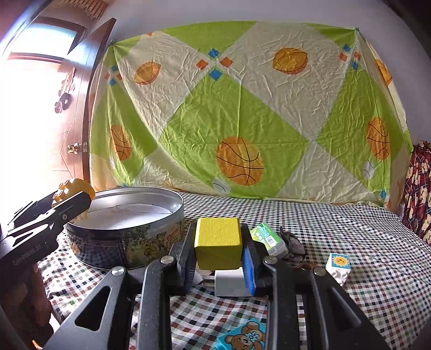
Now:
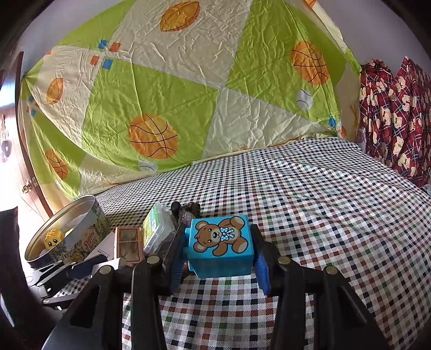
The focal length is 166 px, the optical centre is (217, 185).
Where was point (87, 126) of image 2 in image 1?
[175, 122]
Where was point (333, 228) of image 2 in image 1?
[387, 268]
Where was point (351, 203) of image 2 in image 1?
[395, 256]
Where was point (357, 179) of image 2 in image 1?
[398, 241]
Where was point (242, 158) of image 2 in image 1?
[311, 207]
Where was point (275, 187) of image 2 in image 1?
[344, 236]
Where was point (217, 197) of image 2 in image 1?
[301, 233]
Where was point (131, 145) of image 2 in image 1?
[216, 160]
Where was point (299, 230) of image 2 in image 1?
[367, 266]
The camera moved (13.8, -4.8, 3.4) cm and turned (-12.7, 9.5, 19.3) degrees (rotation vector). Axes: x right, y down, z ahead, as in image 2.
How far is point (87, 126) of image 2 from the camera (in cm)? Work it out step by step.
In image 1: (175, 122)
Lens distortion: too large to triangulate
Depth ≈ 42.1 cm
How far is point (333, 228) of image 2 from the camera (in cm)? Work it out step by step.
In image 1: (387, 268)
Lens distortion: too large to triangulate
Depth ≈ 16.5 cm
